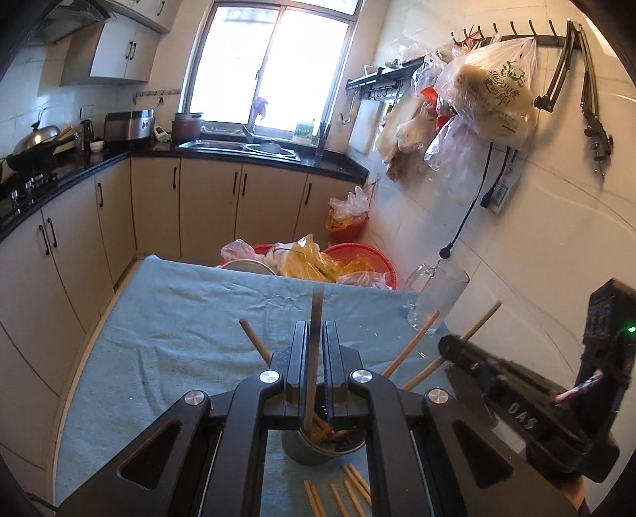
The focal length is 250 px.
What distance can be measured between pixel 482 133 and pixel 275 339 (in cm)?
64.6

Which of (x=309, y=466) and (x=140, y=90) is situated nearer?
(x=309, y=466)

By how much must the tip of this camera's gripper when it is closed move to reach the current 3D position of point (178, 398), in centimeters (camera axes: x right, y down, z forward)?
(-18.0, 14.0, 11.8)

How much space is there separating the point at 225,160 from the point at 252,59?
98.4 centimetres

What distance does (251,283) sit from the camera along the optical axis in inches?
18.91

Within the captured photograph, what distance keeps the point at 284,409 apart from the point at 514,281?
60.8 cm

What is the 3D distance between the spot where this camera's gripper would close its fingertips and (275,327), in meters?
0.292

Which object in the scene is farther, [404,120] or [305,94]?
[305,94]

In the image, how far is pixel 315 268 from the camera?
0.835m

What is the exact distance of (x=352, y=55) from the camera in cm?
131.0

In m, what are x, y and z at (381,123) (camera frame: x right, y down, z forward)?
(0.368, -0.805, 1.186)

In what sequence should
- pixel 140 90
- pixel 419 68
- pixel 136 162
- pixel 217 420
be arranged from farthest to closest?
pixel 140 90, pixel 136 162, pixel 419 68, pixel 217 420

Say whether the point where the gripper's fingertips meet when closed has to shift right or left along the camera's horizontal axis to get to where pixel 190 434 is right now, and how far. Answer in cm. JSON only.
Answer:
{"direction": "left", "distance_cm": 3.5}

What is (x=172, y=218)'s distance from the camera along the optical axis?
130.0 cm

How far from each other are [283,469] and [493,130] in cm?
73.4

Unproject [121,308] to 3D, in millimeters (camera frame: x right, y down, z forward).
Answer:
(-340, 76, 323)

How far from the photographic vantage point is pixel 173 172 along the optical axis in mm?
1145

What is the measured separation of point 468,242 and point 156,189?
154.2 cm

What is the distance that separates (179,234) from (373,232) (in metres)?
1.172

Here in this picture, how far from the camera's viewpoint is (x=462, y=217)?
24.92 inches

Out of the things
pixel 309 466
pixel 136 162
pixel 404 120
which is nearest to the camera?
pixel 309 466

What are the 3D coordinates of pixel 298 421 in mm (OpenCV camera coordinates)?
(-6, 50, 67)

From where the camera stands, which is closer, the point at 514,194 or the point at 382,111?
the point at 514,194

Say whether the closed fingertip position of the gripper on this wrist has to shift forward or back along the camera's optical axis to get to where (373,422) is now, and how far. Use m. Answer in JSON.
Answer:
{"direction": "back", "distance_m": 0.071}

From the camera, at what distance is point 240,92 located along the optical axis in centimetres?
145.0

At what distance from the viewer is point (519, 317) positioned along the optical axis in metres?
0.411

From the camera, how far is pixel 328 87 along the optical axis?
1510 mm
